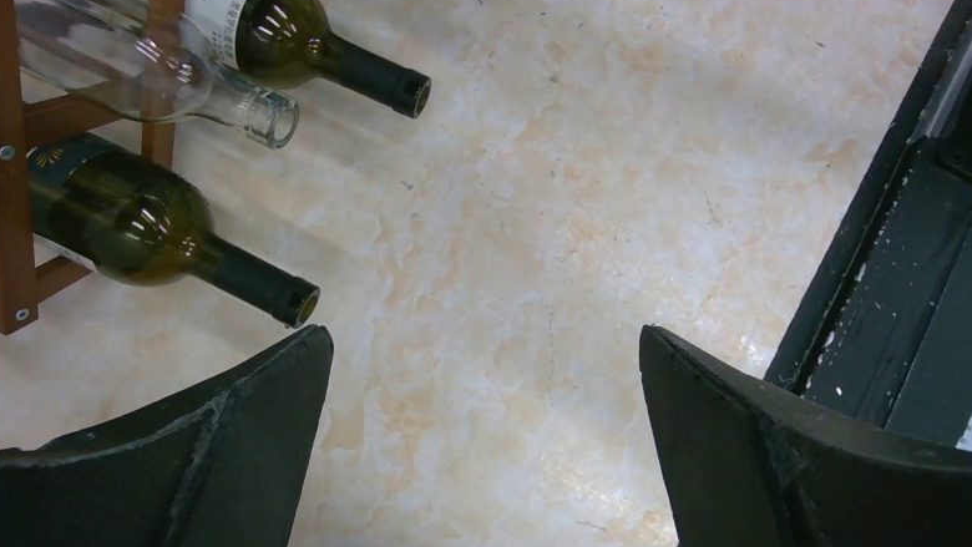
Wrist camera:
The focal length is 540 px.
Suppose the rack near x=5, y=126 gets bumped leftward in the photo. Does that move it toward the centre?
no
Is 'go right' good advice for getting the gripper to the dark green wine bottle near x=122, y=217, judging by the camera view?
no
